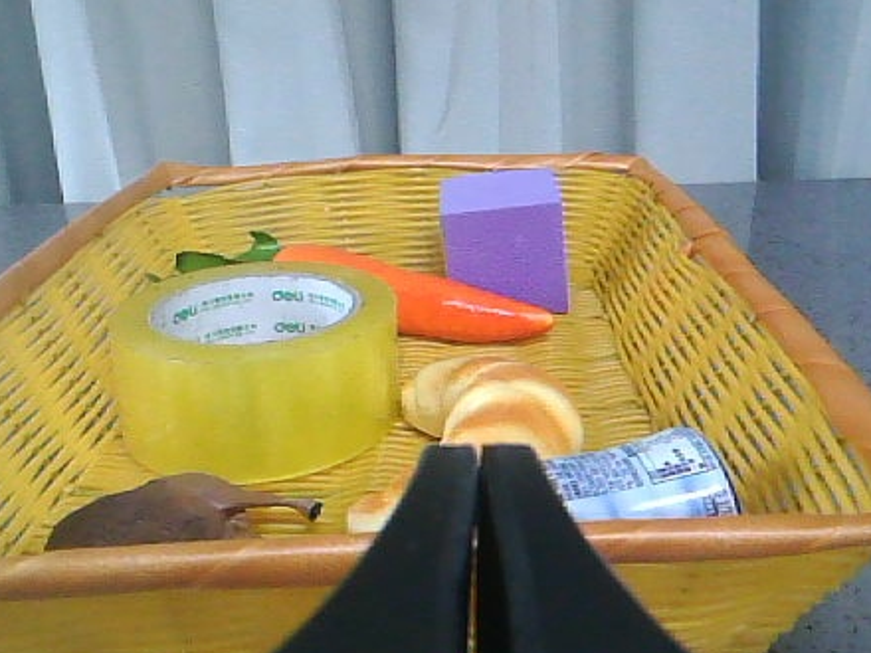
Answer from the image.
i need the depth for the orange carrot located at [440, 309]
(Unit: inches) 17.9 in
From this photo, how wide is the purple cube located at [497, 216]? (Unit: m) 0.058 m
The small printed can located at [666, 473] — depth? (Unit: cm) 26.2 cm
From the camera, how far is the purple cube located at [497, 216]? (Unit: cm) 46.5 cm
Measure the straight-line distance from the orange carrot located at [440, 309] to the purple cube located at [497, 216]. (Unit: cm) 5.3 cm
